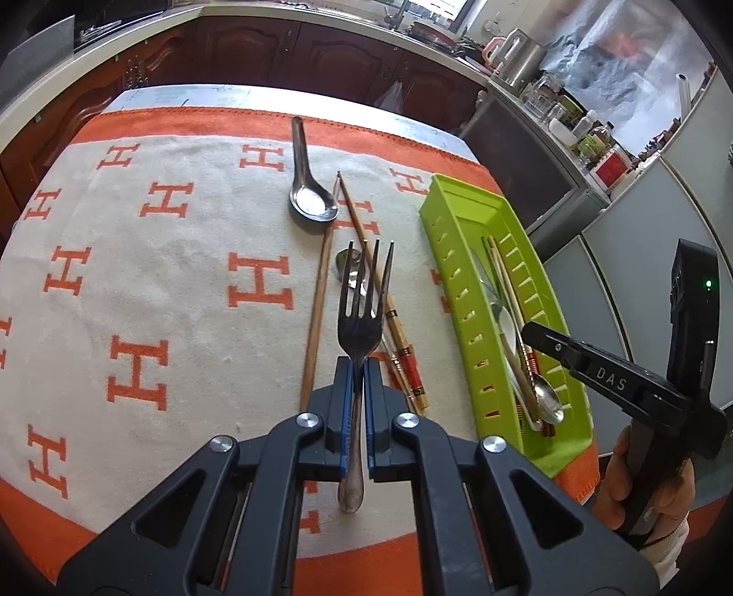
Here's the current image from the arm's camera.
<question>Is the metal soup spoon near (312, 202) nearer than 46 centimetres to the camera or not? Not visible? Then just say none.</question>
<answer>yes</answer>
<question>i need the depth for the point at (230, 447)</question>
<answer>6.3 centimetres</answer>
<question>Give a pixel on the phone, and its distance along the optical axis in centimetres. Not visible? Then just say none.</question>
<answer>none</answer>
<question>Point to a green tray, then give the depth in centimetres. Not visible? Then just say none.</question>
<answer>(458, 284), 23.2 centimetres</answer>
